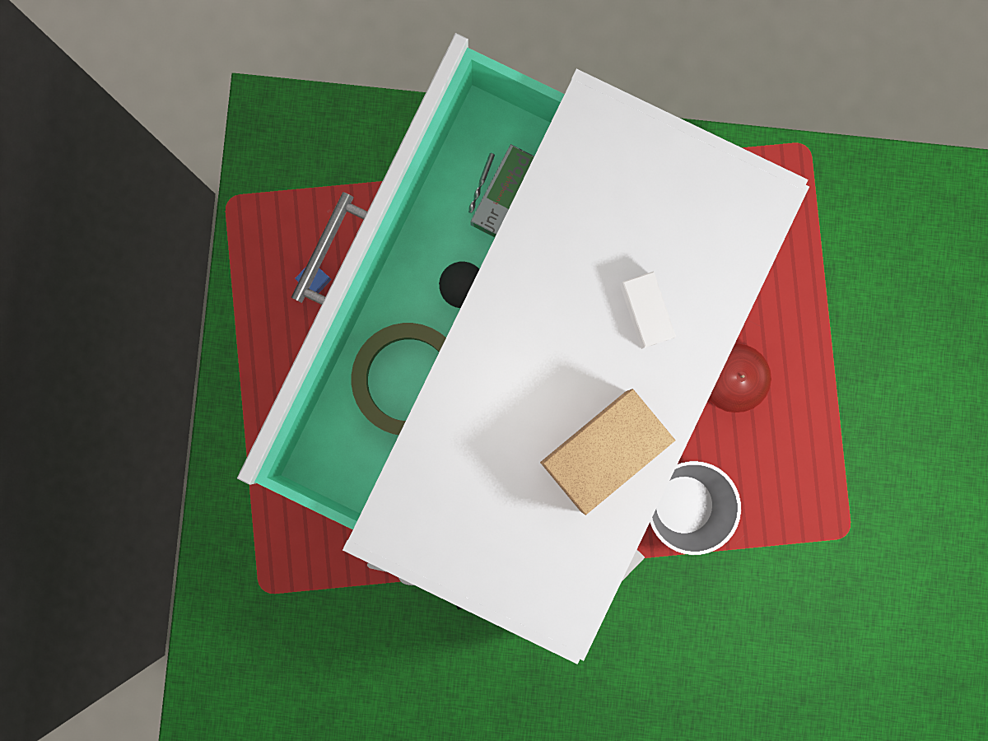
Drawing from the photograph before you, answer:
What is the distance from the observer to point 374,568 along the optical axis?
155.2cm

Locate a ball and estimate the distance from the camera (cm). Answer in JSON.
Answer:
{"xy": [457, 282], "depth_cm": 138.1}

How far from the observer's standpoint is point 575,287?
4.249 ft

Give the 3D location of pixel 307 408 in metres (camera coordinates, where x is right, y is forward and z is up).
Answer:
(-0.167, 1.371, -0.034)

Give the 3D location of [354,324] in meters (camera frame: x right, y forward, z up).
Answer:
(-0.129, 1.419, 0.042)

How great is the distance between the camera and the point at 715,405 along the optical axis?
1.533m

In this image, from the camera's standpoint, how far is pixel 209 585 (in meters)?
1.553

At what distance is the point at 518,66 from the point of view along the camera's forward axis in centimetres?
253.6

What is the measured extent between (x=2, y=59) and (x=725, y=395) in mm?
756

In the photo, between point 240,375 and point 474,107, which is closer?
point 474,107

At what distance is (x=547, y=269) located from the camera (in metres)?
1.296

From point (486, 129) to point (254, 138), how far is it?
279mm

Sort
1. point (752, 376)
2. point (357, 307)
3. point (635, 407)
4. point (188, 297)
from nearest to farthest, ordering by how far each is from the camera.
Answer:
point (635, 407), point (357, 307), point (752, 376), point (188, 297)

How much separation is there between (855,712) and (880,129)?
4.146 ft

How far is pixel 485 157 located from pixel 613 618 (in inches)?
19.08

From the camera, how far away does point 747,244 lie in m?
1.298

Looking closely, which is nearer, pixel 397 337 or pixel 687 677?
pixel 397 337

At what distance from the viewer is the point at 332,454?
4.644 ft
